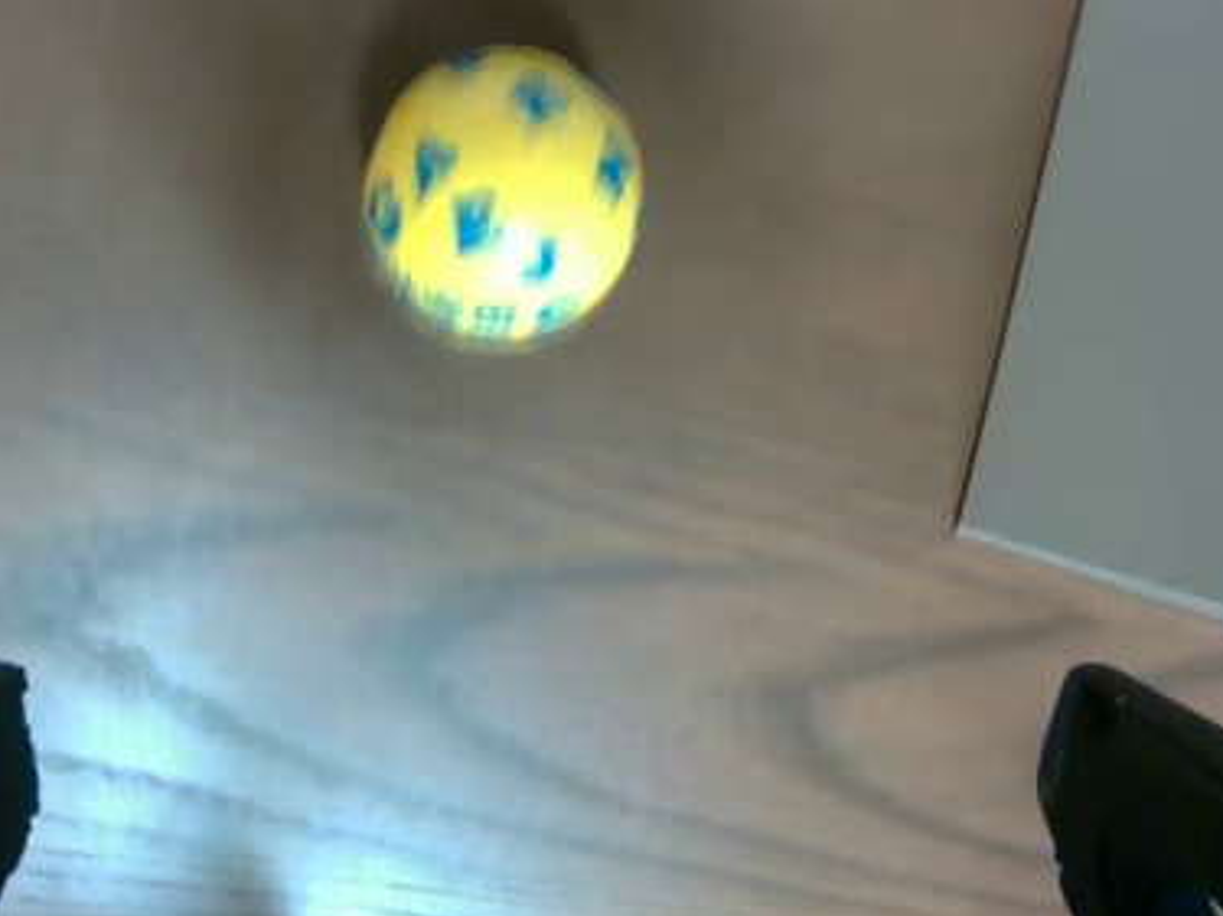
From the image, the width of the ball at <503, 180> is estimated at 6.4 cm.
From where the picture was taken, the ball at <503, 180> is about 22.2 cm away.
